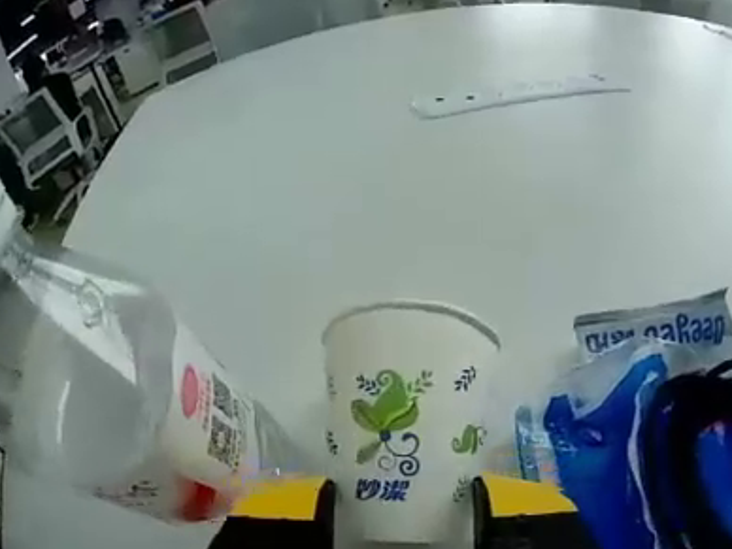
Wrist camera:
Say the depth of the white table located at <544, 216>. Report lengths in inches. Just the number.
9.9
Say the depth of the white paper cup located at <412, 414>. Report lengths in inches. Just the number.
4.1
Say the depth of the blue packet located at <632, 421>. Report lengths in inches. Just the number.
4.7
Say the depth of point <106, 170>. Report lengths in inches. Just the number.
19.8
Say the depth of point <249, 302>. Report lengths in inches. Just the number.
9.8
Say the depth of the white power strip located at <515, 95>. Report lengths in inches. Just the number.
15.3
